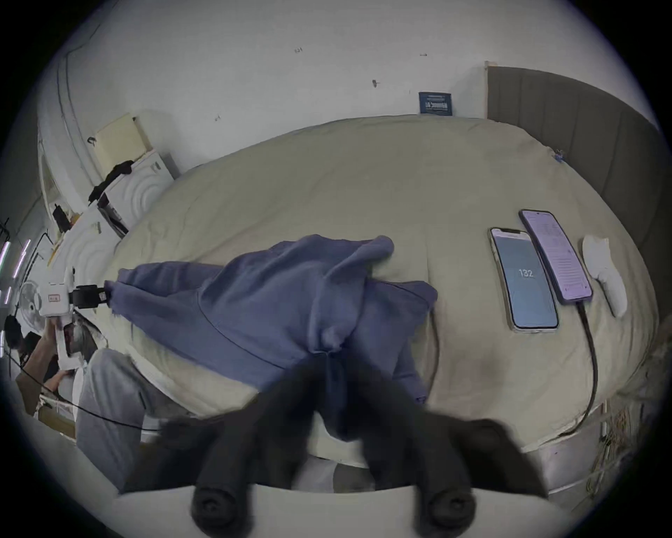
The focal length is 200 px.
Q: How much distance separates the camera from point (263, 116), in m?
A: 0.895
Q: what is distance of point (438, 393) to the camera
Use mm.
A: 129
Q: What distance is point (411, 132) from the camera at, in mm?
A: 489
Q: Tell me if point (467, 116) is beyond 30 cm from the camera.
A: yes
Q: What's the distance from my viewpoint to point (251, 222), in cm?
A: 33.1
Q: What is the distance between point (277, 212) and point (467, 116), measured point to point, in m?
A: 1.148
